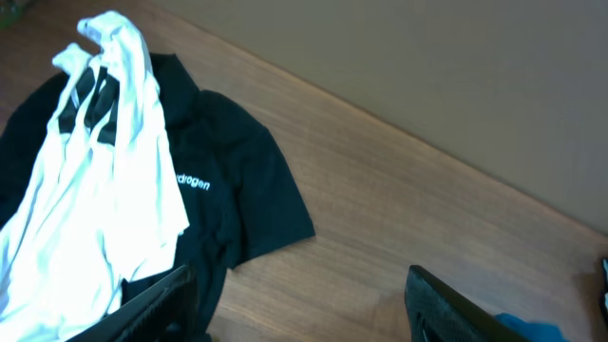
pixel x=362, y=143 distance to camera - 20.6 inches
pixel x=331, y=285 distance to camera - 16.4 inches
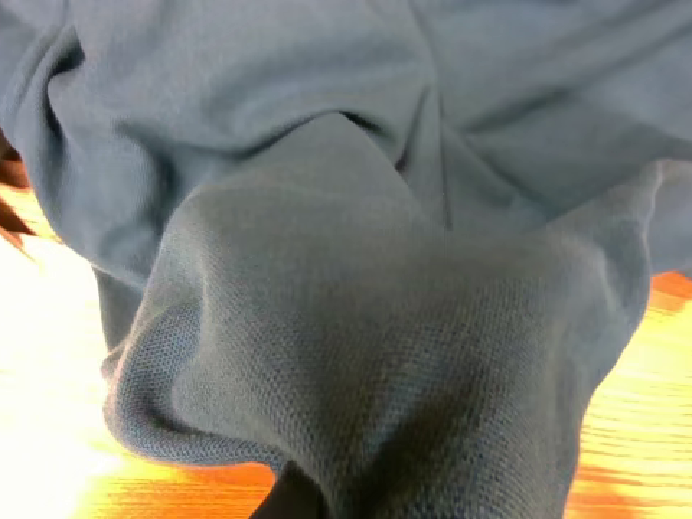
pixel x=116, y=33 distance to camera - 8.6 inches
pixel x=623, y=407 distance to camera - 14.5 inches
